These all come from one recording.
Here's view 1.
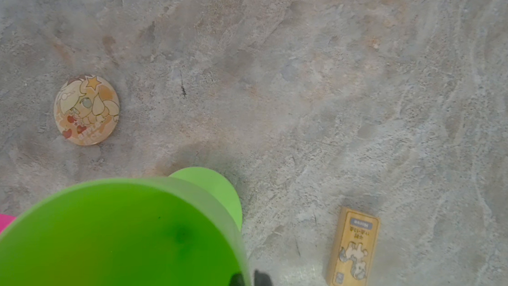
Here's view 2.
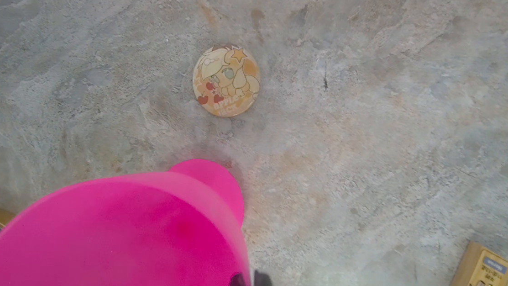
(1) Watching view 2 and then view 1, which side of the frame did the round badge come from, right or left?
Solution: right
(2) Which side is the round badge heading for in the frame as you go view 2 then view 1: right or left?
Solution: left
